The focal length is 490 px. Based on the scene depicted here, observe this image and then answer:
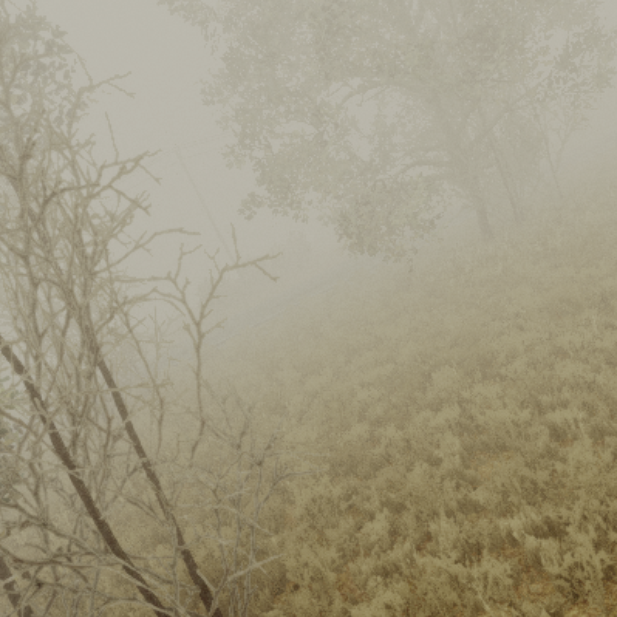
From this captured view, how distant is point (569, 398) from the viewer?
6107 mm

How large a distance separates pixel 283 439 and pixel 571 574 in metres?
5.33

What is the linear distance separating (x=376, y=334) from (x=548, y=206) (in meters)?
9.51

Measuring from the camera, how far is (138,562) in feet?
24.2

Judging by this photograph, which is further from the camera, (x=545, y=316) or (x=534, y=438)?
(x=545, y=316)

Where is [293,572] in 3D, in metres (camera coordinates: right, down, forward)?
(-0.16, 3.06, 5.69)

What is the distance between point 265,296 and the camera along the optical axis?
1320 inches

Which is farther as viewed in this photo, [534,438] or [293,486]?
[293,486]

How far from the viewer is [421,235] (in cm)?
1478

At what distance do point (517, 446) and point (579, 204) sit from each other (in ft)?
37.1

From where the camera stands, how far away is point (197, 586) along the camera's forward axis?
509 centimetres

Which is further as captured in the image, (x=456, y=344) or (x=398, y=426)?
(x=456, y=344)

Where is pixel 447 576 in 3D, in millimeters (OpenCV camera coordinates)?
(1312, 2509, 4527)

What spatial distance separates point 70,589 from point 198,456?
5982 mm

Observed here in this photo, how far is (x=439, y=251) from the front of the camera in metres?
18.7

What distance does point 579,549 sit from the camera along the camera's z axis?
3.73m

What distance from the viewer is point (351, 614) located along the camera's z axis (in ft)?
15.2

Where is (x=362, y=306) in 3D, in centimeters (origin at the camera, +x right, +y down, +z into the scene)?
(169, -2, 1499)

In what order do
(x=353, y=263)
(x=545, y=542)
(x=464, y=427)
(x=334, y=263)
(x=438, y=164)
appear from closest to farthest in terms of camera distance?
(x=545, y=542) < (x=464, y=427) < (x=438, y=164) < (x=353, y=263) < (x=334, y=263)

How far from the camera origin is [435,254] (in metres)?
19.7

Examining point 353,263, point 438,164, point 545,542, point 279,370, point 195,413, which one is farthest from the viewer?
point 353,263

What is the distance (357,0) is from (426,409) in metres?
10.2
